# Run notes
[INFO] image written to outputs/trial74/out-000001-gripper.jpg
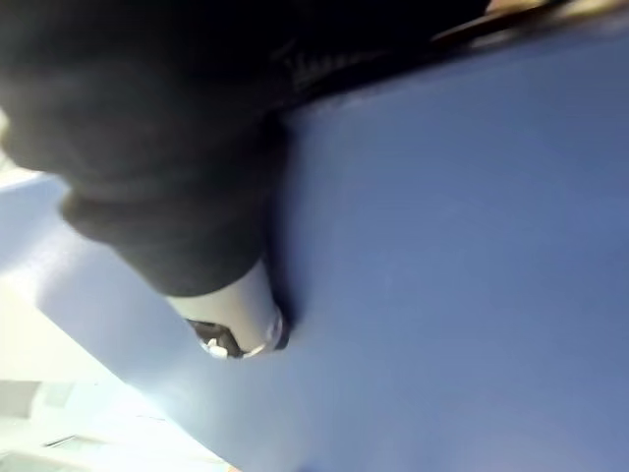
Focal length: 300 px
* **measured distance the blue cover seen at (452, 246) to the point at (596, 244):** 3.2 cm
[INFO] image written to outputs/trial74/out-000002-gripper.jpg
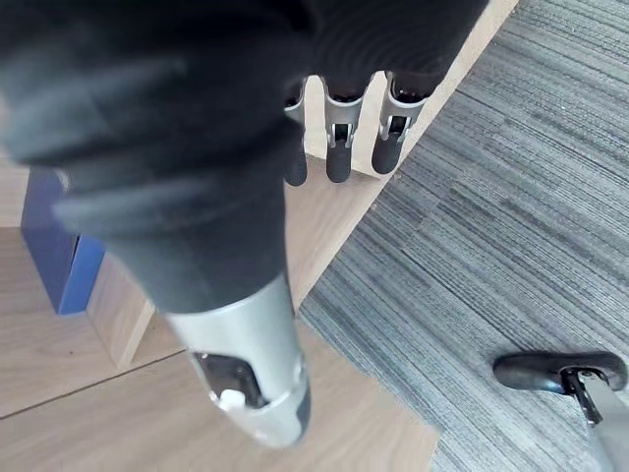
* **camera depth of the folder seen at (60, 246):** 45.6 cm
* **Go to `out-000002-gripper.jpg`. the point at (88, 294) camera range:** 48.7 cm
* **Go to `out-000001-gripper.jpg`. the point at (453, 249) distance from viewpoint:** 8.3 cm
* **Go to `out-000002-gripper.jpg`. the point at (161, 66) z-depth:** 3.6 cm
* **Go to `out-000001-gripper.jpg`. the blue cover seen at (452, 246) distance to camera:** 8.3 cm
